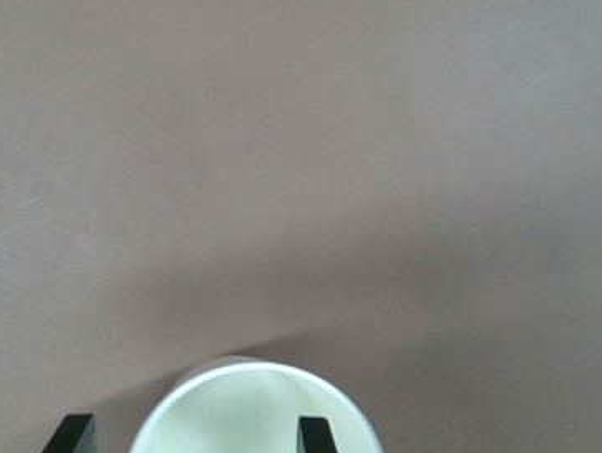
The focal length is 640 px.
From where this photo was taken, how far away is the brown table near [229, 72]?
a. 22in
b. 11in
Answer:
b
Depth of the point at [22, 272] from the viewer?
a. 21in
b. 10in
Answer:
b
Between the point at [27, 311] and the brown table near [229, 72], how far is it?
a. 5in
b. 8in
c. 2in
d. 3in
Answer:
a
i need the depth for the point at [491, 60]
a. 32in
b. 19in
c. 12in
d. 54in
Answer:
c
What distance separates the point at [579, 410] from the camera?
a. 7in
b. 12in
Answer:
b
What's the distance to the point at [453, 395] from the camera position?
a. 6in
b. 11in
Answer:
b
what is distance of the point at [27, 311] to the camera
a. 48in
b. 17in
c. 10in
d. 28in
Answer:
c
